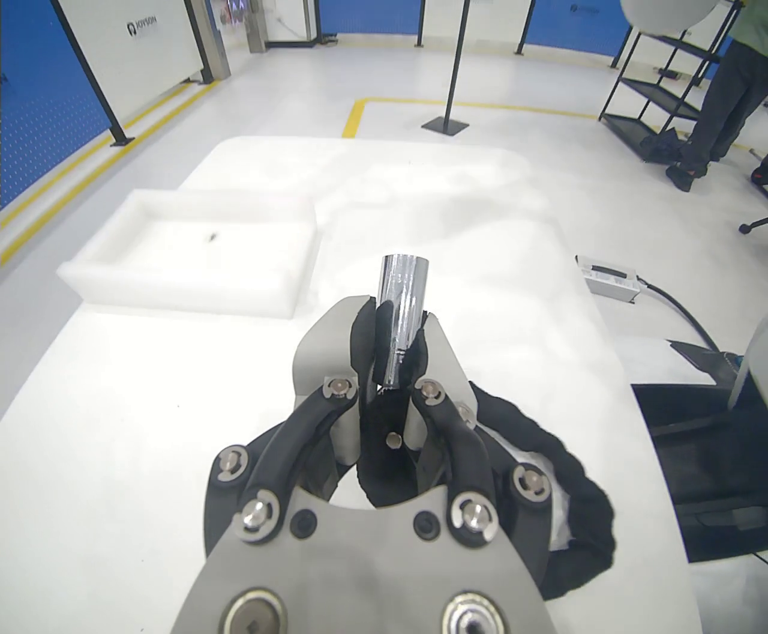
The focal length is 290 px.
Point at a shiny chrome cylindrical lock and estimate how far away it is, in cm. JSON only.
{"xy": [404, 274], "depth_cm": 11.5}
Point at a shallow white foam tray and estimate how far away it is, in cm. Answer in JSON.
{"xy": [230, 251], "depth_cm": 35.1}
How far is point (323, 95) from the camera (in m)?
2.57
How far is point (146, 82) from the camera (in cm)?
217.8
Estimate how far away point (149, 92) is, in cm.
223.1
